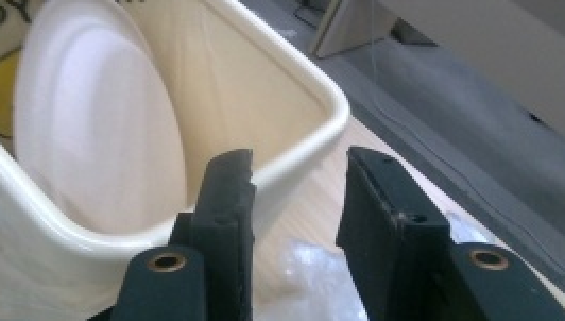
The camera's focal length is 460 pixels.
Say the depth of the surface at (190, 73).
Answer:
28.6cm
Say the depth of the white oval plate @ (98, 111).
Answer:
18.8cm
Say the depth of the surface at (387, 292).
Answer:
7.8cm
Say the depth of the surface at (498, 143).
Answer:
179.0cm
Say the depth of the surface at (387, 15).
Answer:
187.7cm
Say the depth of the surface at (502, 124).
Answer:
190.2cm
